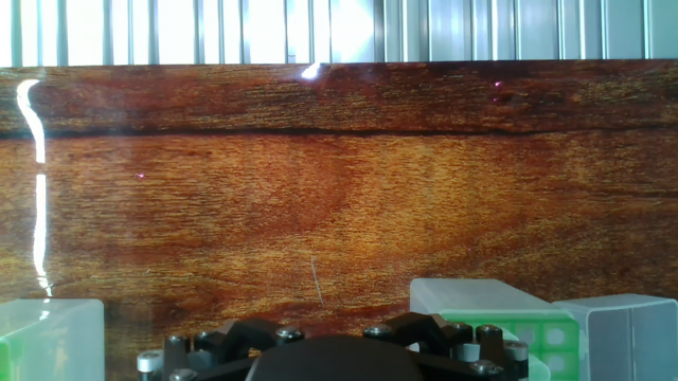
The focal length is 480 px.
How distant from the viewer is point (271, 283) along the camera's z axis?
1.391 ft

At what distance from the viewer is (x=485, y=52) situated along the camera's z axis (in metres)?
0.431

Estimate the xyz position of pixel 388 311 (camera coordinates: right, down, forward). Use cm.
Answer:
(4.1, 11.2, 42.6)

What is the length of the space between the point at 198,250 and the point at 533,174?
30.5 centimetres

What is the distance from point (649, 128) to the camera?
432 millimetres

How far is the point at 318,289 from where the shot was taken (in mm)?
425

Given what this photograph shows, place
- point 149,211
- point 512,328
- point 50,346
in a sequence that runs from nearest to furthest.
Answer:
point 512,328 < point 50,346 < point 149,211

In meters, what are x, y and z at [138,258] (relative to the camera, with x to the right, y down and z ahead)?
(-0.179, 0.064, 0.421)

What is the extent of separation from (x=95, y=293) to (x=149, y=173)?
11.5 centimetres

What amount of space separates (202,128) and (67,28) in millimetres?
147

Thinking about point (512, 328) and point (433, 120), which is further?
point (433, 120)

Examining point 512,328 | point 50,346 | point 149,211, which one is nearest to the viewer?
point 512,328

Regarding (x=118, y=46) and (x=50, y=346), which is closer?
(x=50, y=346)

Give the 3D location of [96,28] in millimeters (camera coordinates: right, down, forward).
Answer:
(-215, -139, 422)

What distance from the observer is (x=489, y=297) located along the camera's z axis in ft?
1.162

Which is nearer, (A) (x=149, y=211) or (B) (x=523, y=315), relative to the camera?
(B) (x=523, y=315)

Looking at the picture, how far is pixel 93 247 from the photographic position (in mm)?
420

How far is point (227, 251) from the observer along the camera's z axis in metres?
0.423

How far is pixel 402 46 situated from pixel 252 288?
0.254 meters

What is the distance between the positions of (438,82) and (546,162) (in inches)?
4.75

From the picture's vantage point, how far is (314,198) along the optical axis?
0.425 m

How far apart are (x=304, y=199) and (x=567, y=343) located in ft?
0.758

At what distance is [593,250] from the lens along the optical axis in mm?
430
